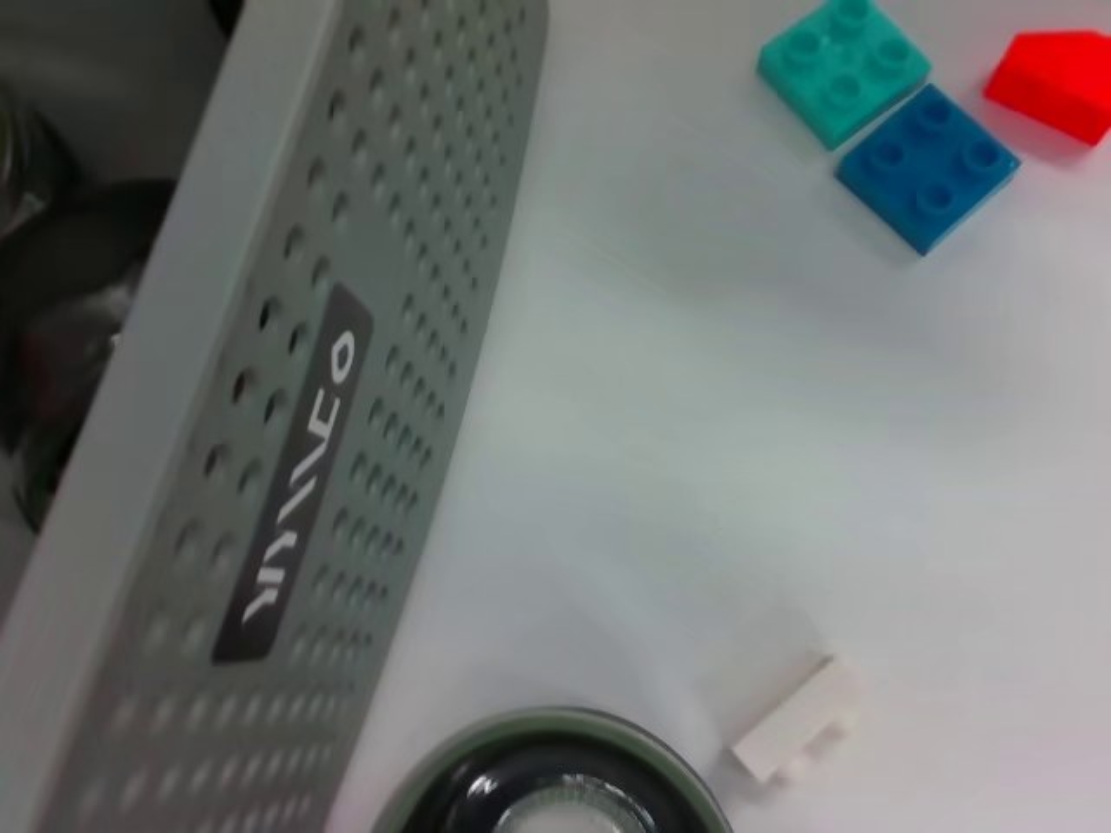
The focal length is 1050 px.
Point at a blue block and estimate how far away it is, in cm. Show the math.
Pixel: (929, 167)
Edge pixels: (876, 212), (976, 123)
Size in pixels = sqrt((976 - 876)**2 + (212 - 123)**2) = 134 px
Physical size ~ 3.3 cm
Distance from the camera = focal length * physical size / size in pixels = 1050 * 3.3 / 134 = 25.9 cm
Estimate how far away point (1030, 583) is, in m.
0.25
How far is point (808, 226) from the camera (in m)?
0.28
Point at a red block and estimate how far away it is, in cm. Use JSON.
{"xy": [1054, 78], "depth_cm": 26.5}
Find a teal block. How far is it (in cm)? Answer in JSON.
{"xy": [841, 68], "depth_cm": 27.6}
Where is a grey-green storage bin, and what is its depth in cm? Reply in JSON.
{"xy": [313, 434], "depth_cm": 16.3}
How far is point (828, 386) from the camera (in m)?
0.26
